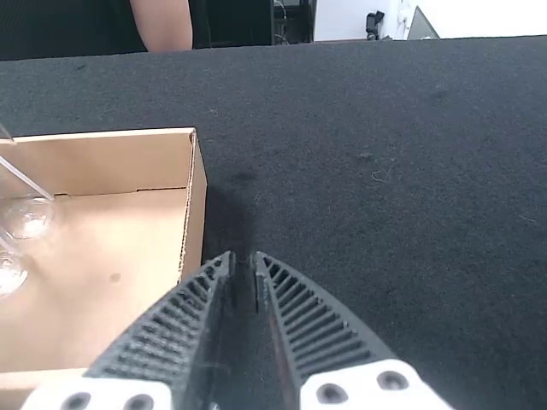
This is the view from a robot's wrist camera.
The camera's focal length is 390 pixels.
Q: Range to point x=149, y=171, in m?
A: Approximately 0.253m.
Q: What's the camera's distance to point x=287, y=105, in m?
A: Looks like 0.313m.
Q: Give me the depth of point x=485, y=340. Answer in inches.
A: That's 7.7in.
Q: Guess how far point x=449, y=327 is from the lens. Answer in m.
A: Approximately 0.199m.
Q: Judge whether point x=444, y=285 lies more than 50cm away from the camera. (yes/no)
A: No
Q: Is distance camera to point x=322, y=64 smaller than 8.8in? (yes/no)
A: No
